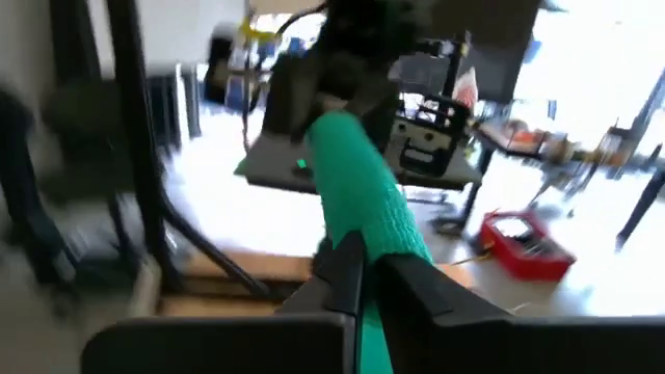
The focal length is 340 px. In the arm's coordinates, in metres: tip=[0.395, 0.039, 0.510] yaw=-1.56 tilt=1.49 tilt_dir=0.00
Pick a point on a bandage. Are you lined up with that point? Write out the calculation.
Bandage: pixel (357, 197)
Going straight down, the gripper lands at: (371, 245)
Gap right in the picture ≈ -0.006 m
Gap up in the picture ≈ 0.006 m
Picture right, in the arm's axes = (cos(yaw), sin(yaw)) = (cos(-1.56), sin(-1.56)) = (0.011, -1.000)
Picture up, in the arm's axes = (-sin(yaw), cos(yaw)) = (1.000, 0.011)
Move = gap right × picture right + gap up × picture up = -0.006 × (0.011, -1.000) + 0.006 × (1.000, 0.011) = (0.006, 0.006) m
Target = tip + move = (0.395, 0.039) + (0.006, 0.006) = (0.401, 0.045) m
Distance to move = √(0.006² + 0.006²) = 0.008 m
Lined up (within 0.02 m)? 0.008 < 0.02, so yes
